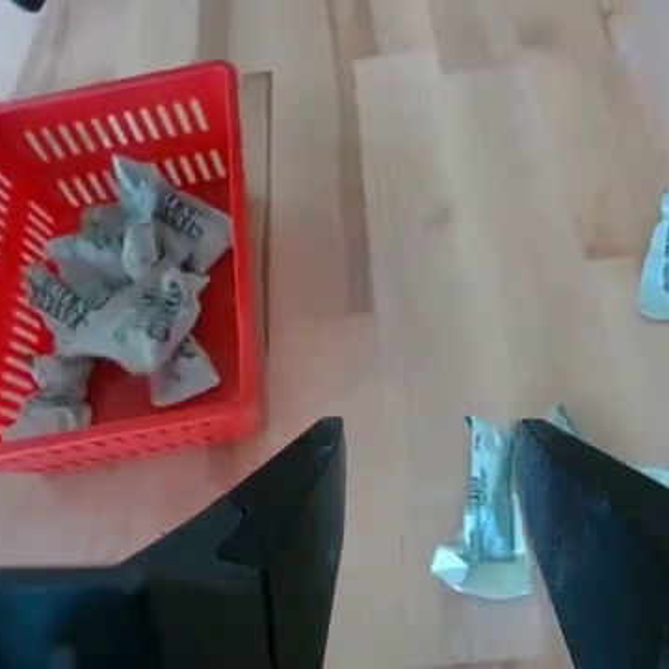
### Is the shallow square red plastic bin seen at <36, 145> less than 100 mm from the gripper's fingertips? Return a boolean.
false

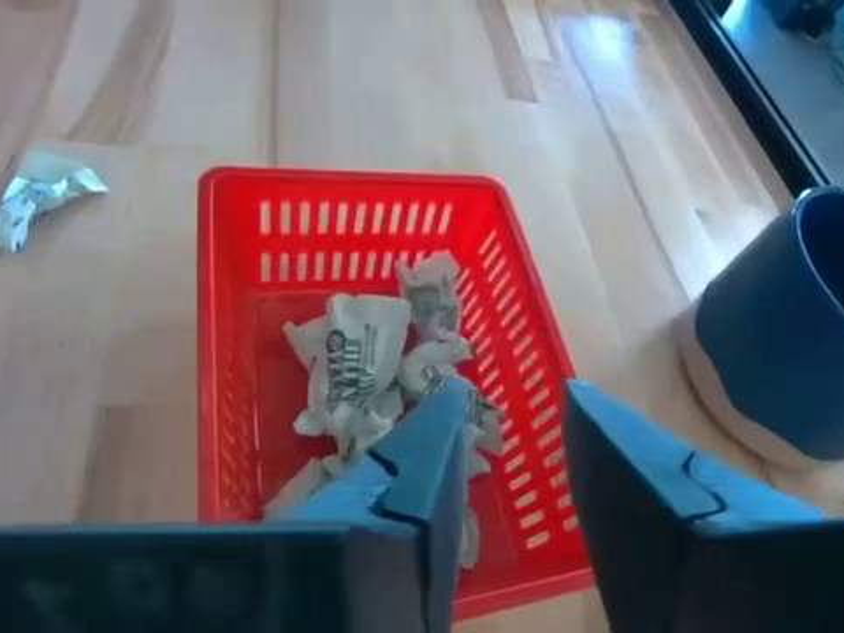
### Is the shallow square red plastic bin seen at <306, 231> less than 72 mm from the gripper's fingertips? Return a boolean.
false

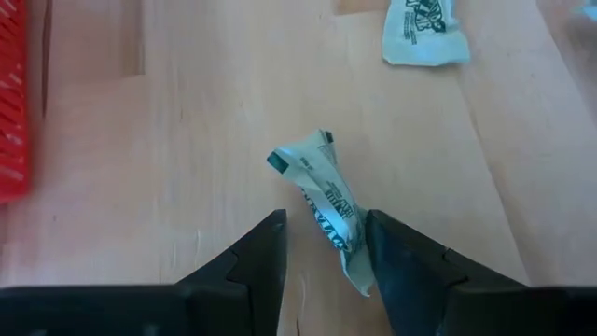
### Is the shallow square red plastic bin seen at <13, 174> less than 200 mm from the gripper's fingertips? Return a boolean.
true

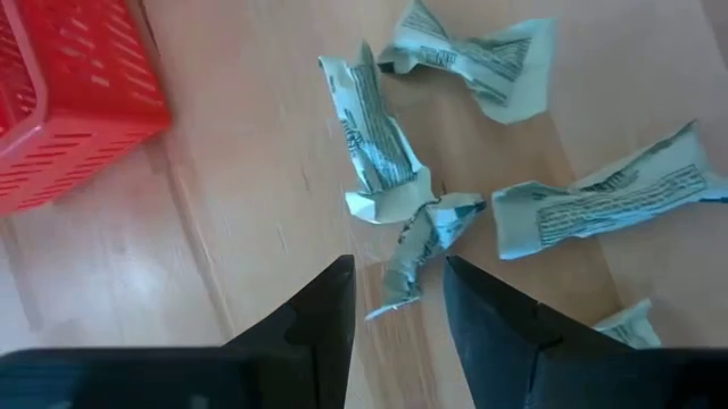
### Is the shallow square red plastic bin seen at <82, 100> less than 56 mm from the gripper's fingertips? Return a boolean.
false

